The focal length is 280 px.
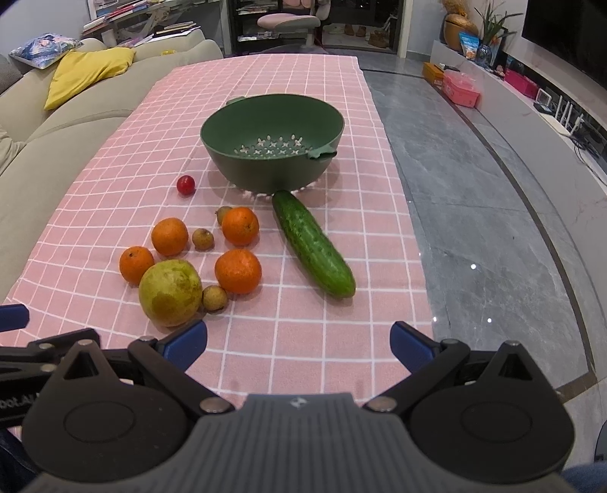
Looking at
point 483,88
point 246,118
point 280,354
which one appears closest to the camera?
point 280,354

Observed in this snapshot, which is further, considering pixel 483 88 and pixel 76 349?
pixel 483 88

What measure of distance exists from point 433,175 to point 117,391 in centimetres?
121.1

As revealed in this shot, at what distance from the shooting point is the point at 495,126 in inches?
53.68

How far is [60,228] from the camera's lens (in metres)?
0.355

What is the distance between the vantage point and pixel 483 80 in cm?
136.1

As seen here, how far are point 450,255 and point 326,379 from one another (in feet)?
2.429

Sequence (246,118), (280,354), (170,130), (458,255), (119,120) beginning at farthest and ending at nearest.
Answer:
(458,255) > (119,120) > (170,130) > (246,118) > (280,354)

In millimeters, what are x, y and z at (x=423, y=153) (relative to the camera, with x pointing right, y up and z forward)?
(555, 463, 1143)

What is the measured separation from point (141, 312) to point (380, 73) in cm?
227.5

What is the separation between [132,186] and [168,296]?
11.20 inches

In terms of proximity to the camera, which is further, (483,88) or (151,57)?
(483,88)

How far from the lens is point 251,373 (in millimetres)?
242

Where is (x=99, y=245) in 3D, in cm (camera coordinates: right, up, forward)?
(-28.5, 1.4, 32.9)

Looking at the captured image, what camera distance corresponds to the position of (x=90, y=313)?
270 mm

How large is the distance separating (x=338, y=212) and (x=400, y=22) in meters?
2.963

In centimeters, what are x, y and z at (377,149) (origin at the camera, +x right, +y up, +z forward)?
(13.1, 17.9, 44.7)

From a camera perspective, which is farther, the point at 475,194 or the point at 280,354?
the point at 475,194

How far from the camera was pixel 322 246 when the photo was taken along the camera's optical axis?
28.2 cm

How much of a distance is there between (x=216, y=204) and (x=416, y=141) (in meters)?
1.165

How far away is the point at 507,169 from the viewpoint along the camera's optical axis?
43.67 inches

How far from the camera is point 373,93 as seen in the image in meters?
1.540

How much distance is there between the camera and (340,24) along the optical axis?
2.869 metres
